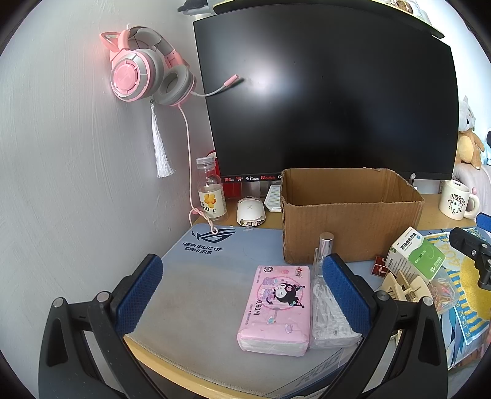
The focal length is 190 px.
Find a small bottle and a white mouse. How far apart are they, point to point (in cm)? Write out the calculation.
Small bottle: at (210, 187), depth ≈ 40.8 cm
White mouse: at (251, 214), depth ≈ 40.2 cm
Gap across the image ≈ 10.5 cm
Depth gap = 40.8 - 40.2 = 0.6 cm
Distance = √(gap across the image² + depth gap²) = √(10.5² + 0.6²) = 10.5 cm
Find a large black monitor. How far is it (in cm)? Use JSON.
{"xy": [338, 86], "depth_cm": 26.4}
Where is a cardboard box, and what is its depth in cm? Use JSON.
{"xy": [367, 208], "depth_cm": 20.0}
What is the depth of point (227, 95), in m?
0.32
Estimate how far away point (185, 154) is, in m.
0.46
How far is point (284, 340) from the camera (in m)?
0.13
